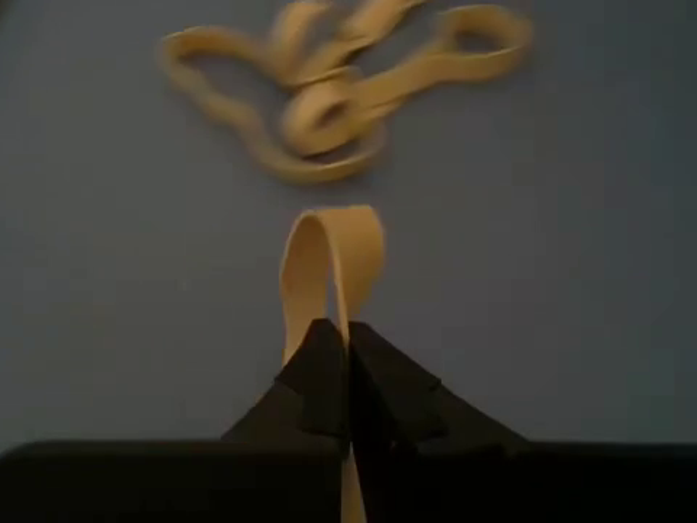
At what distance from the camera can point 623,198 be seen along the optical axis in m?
0.245

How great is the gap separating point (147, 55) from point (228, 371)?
0.710ft

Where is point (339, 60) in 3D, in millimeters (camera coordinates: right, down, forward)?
(-6, -119, 279)

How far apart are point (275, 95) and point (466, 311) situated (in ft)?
0.541

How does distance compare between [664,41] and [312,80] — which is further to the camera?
[664,41]

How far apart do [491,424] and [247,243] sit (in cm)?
18.7

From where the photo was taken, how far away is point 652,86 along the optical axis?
27.6cm

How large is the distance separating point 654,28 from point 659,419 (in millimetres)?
230

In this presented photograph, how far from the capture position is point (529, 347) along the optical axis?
0.213 m

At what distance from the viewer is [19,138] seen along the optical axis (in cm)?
26.7

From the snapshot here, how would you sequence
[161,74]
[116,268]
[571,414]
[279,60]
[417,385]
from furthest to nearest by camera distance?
[161,74] → [279,60] → [116,268] → [571,414] → [417,385]

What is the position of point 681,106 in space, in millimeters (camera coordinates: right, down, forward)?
(178, -83, 269)

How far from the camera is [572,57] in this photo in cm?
28.6

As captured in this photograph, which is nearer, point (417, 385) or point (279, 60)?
point (417, 385)

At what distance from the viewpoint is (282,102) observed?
27.4cm

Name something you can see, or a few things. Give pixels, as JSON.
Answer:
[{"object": "band", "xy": [328, 314]}]

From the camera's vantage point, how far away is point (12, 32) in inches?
12.11

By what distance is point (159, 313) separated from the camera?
21.9cm
